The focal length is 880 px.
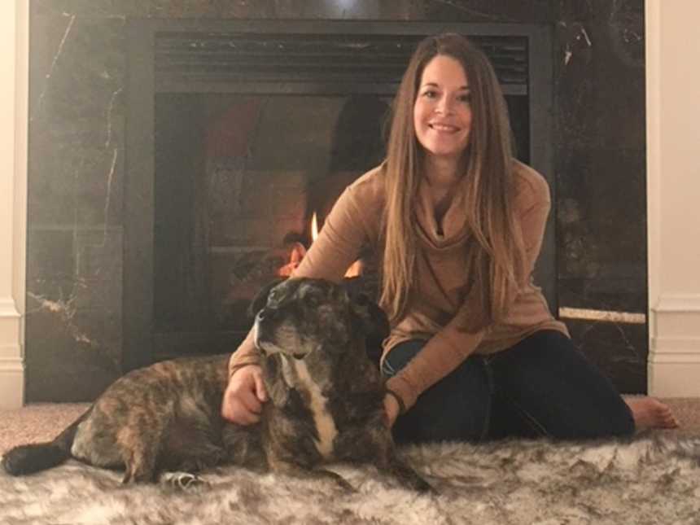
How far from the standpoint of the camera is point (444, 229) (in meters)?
1.66

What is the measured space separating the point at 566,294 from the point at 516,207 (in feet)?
2.95

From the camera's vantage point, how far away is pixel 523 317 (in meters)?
1.82

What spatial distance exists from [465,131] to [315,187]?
3.19ft

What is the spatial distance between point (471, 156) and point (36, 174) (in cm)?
134

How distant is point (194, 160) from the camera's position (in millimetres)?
2541

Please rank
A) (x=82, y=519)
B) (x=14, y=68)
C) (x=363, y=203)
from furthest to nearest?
(x=14, y=68), (x=363, y=203), (x=82, y=519)

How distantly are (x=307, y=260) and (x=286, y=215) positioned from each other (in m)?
0.90

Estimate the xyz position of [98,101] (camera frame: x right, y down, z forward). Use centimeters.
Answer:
(-69, -45, 244)

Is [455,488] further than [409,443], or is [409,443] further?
[409,443]

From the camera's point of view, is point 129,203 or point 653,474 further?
point 129,203

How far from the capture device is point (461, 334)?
1675mm

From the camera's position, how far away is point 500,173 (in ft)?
5.42

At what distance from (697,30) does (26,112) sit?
6.20ft

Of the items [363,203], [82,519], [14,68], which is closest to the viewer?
[82,519]

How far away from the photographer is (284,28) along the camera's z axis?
8.05ft

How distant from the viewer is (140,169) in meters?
2.45

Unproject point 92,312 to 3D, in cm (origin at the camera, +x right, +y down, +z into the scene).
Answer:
(-71, 14, 244)

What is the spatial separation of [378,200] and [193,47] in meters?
1.01

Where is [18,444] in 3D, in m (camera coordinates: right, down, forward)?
(-0.71, 0.39, 1.89)

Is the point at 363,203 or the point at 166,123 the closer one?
the point at 363,203

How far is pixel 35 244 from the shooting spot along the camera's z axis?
7.95 ft

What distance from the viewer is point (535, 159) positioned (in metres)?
2.49
